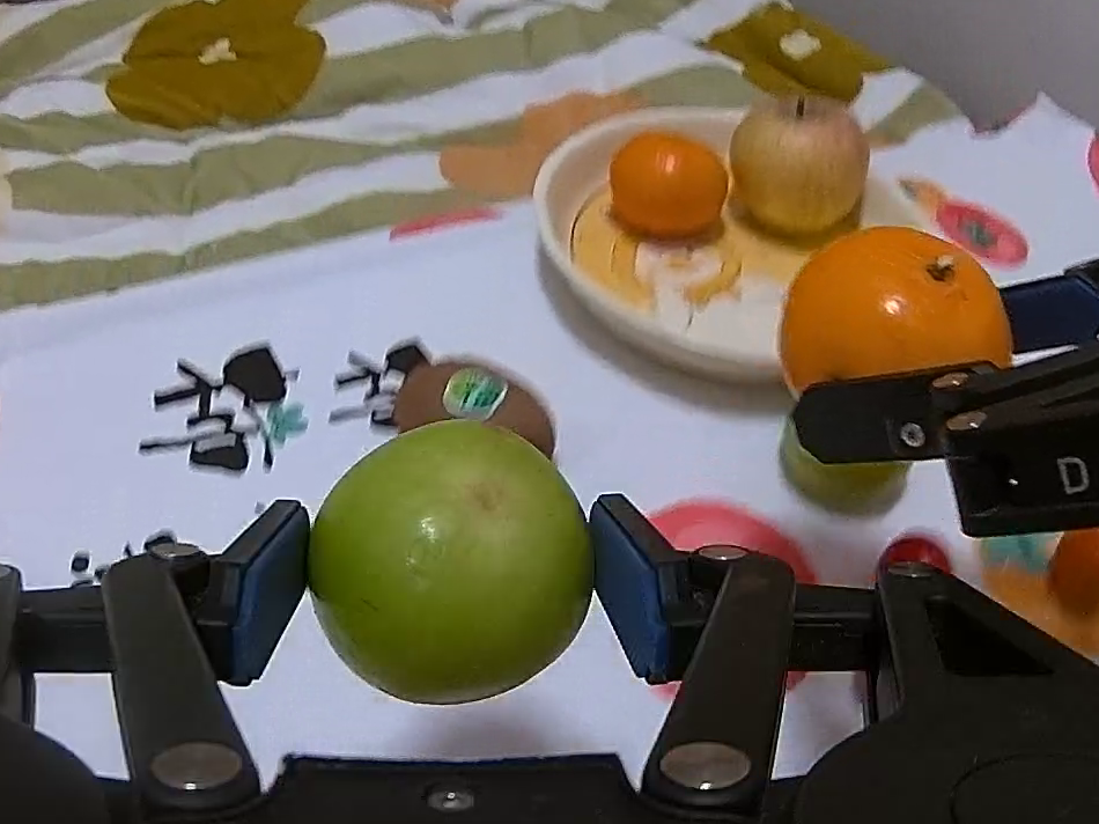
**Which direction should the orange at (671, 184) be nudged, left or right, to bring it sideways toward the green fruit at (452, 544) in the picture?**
left

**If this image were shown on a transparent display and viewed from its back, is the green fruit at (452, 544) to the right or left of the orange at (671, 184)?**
right

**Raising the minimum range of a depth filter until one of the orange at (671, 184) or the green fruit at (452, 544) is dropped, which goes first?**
the green fruit

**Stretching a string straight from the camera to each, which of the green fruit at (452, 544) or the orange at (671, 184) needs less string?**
the green fruit

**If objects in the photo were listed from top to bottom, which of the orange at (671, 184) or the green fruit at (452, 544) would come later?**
the green fruit

